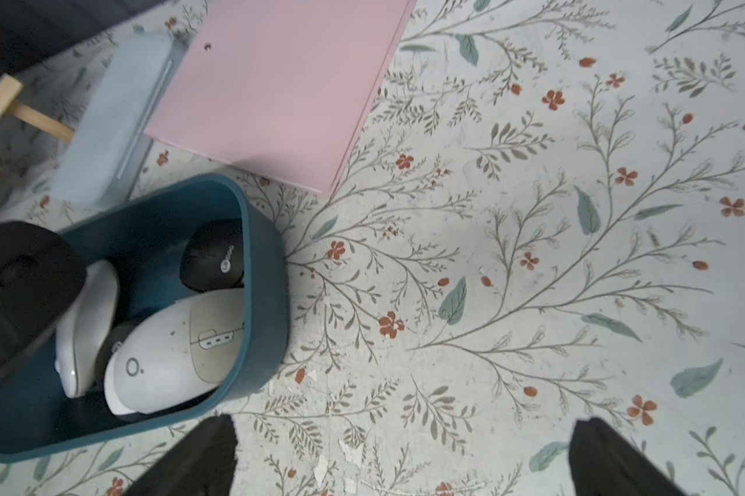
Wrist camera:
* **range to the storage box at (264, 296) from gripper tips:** 8.1 in.
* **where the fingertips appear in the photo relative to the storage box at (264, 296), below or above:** Below.
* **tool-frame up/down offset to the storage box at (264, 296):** 3.2 in down.
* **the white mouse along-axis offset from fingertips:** 5.1 in.
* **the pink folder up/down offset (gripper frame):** 1.9 in up.
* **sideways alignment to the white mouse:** 6.1 in to the left.
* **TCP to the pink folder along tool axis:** 14.7 in.
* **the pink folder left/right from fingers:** 5.0 in to the left.
